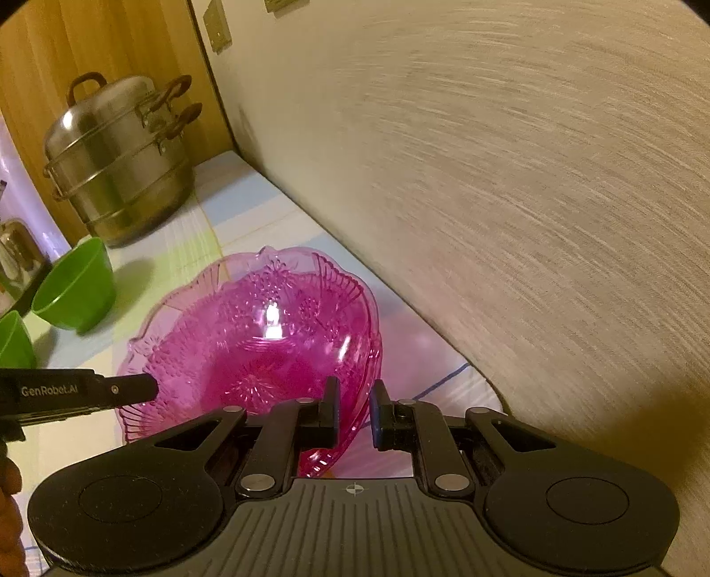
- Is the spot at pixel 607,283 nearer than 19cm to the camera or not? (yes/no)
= yes
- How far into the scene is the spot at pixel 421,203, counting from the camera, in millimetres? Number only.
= 196
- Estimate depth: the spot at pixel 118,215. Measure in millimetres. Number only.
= 452
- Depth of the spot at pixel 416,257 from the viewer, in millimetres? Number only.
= 237
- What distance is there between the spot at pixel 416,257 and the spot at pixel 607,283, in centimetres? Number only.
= 14.8
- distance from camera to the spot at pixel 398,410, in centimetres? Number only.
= 9.5
